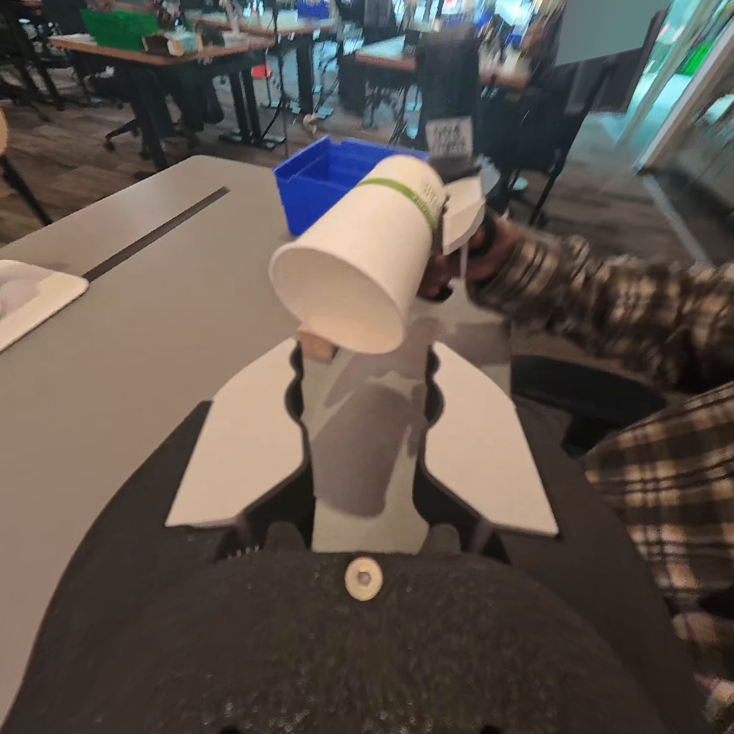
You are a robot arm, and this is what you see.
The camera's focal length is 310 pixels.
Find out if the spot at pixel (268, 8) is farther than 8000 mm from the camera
no
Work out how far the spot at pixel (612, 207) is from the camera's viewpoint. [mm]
2570 mm
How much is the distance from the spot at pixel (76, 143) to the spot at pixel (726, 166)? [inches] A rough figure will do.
205 in
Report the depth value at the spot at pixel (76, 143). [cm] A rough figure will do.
259 cm
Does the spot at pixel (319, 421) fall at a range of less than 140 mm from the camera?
no
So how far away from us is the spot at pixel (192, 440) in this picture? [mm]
77 mm
